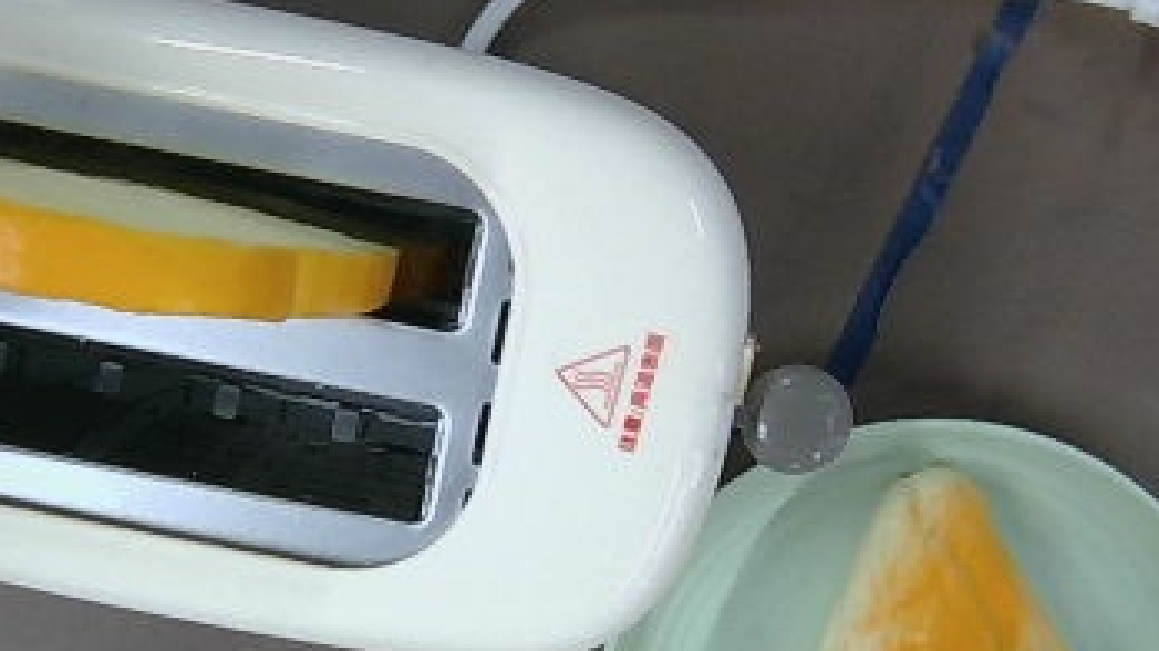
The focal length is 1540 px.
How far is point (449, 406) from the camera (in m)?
0.32
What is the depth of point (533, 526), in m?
0.32
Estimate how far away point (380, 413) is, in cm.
38.9
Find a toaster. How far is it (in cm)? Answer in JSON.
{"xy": [463, 469], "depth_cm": 32.3}
